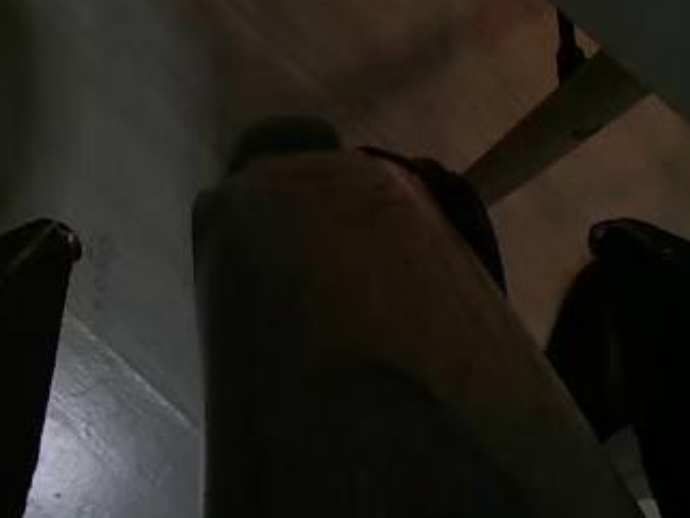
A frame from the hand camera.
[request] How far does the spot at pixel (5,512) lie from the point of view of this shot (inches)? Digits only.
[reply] 3.5
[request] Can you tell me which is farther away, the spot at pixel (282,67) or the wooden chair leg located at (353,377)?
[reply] spot at pixel (282,67)
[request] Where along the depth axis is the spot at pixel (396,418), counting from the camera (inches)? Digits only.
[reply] 4.7
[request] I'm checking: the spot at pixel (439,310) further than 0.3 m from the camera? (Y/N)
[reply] N.
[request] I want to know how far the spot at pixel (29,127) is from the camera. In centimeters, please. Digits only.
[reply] 49.1
